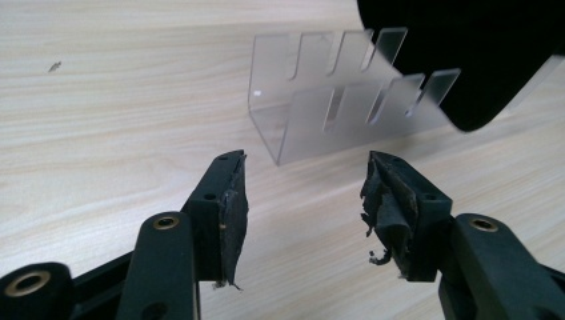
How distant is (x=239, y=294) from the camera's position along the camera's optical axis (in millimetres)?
156

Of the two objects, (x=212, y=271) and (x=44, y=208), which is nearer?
(x=212, y=271)

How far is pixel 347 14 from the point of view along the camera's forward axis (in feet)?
1.413

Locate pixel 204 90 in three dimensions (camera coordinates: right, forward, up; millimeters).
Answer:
(-71, 262, 64)

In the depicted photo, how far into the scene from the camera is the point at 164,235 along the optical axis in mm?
64

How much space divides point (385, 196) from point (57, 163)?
0.206 metres

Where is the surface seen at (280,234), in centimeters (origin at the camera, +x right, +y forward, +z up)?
(-0.1, 18.3, -4.7)

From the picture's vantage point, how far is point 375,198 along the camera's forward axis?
97 mm

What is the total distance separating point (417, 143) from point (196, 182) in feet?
0.639

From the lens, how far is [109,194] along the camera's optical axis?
7.13 inches

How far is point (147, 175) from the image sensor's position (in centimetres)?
19.5

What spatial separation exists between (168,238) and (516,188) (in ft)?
0.947

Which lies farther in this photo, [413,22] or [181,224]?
[413,22]

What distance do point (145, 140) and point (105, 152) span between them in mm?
27

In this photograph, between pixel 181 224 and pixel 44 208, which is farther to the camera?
pixel 44 208

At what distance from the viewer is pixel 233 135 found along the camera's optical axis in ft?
0.758

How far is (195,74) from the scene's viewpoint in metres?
0.275

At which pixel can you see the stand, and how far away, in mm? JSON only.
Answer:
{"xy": [333, 100], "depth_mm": 191}
